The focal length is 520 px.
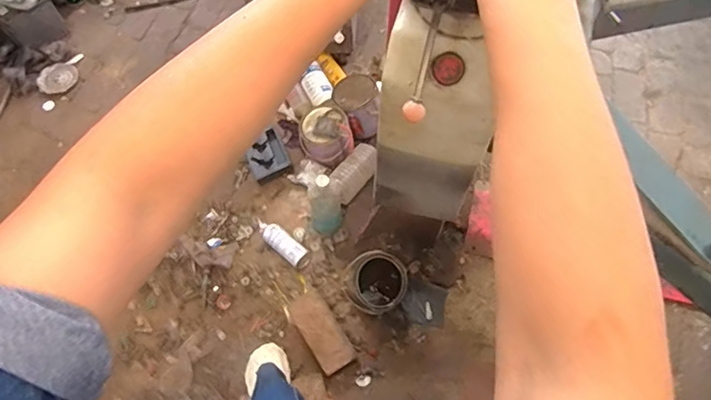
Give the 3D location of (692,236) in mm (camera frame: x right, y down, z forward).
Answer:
(535, 58, 823)

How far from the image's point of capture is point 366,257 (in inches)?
57.33

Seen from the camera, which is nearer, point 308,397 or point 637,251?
point 637,251

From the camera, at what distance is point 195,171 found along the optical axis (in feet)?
1.026

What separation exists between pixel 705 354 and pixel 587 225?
1613mm

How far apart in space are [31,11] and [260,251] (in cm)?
123.8

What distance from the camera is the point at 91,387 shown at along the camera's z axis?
0.859 ft

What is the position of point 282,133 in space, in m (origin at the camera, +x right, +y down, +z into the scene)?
(-0.259, -0.235, 1.833)

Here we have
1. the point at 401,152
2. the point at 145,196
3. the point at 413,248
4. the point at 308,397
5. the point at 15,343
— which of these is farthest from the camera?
the point at 413,248

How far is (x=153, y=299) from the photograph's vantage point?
1592mm

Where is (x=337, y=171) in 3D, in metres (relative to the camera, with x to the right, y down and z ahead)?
(-0.058, -0.091, 1.630)

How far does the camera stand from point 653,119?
1.829 meters

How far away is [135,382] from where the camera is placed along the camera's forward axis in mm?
1492

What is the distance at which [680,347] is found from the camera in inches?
59.05

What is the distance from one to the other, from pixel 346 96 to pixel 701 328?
128.2cm

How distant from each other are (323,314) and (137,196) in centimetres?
124.4

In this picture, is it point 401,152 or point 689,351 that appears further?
point 689,351

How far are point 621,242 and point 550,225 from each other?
0.030m

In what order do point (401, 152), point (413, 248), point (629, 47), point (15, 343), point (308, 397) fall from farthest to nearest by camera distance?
point (629, 47) > point (413, 248) > point (308, 397) > point (401, 152) > point (15, 343)

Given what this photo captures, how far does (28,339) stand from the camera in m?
0.231

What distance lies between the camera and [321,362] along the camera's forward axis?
141.9 cm

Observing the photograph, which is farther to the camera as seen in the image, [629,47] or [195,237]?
[629,47]

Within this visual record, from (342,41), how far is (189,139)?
1.635m
